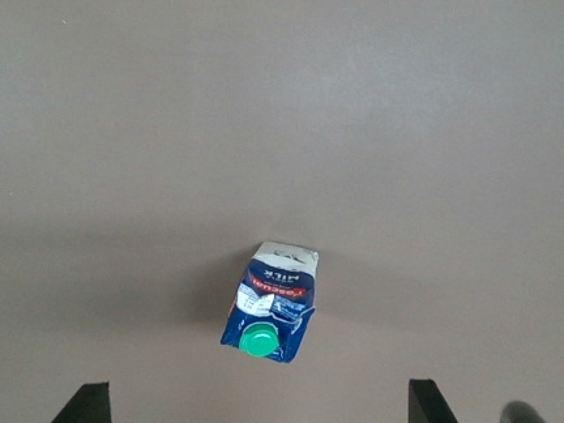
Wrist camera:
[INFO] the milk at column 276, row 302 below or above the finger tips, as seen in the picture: above
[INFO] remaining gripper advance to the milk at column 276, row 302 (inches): 11.2
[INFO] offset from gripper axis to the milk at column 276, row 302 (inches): 0.1 to the left, then 2.3 down
